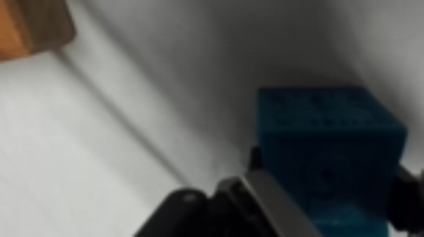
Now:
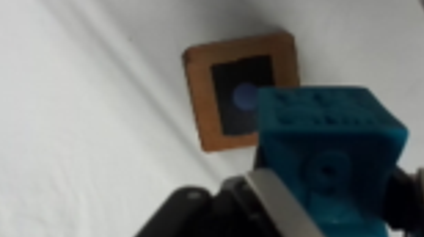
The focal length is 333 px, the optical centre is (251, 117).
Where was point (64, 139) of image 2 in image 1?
out of view
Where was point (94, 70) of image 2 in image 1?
out of view
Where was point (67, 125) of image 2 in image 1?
out of view
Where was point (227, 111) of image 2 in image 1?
out of view
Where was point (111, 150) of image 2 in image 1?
out of view
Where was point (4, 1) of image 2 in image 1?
out of view
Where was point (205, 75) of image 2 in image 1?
out of view
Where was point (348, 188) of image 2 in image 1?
moved
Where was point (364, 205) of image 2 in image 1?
moved
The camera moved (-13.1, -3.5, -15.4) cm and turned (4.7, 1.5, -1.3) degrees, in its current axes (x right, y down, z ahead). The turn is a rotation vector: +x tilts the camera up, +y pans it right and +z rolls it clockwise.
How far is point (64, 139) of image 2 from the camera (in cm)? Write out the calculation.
Match in image 1: out of view, so can't triangulate
Estimated depth ≈ 31.7 cm
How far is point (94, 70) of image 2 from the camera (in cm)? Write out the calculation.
Match in image 1: out of view, so can't triangulate
Estimated depth ≈ 30.0 cm
